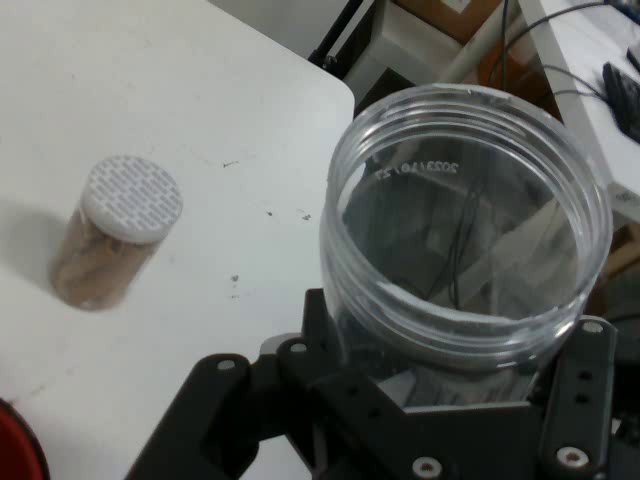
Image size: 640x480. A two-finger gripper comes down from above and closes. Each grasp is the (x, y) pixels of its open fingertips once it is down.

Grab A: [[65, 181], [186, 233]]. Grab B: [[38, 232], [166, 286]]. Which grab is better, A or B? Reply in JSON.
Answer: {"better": "A", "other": "slips"}

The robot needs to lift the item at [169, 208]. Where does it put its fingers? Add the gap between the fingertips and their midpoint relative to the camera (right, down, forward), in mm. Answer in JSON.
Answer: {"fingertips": [[64, 188], [180, 244]], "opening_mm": 86, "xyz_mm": [-139, -16, 430]}

